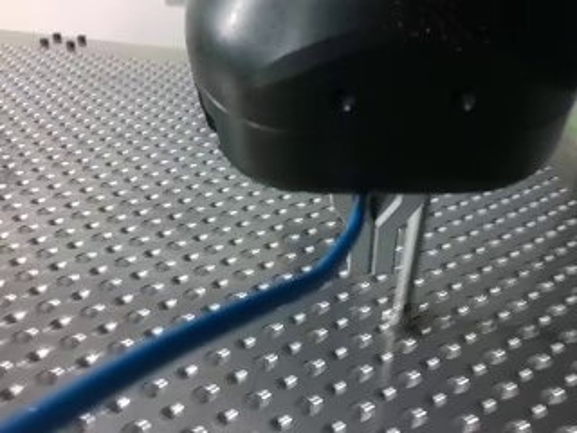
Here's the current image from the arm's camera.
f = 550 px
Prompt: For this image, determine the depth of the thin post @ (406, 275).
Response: 24.4 centimetres

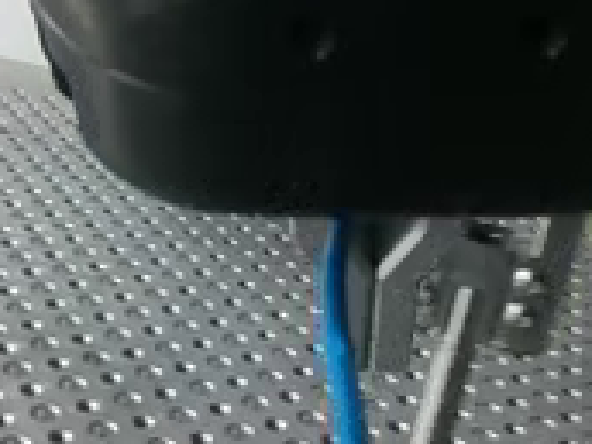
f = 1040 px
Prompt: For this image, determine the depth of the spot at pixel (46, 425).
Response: 32.7 centimetres

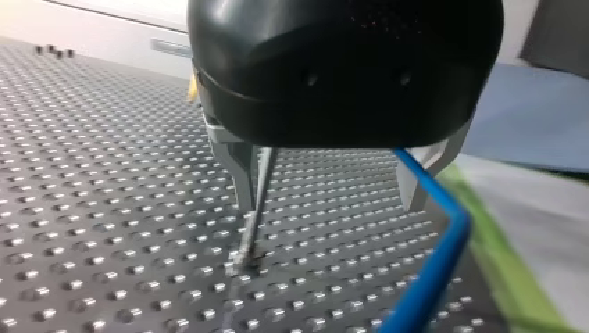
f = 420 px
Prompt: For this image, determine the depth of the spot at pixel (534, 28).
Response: 117.9 centimetres

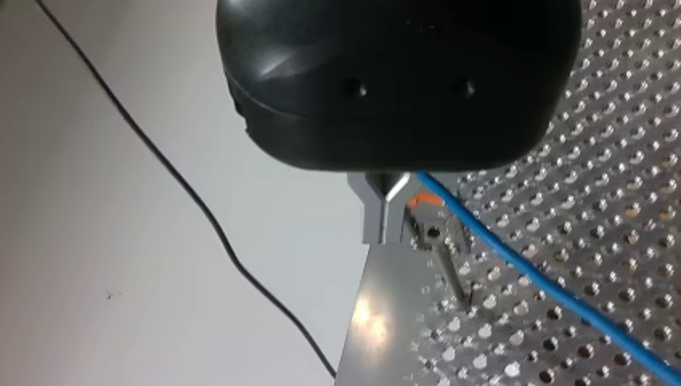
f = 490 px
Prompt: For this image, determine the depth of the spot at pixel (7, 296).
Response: 134.1 centimetres

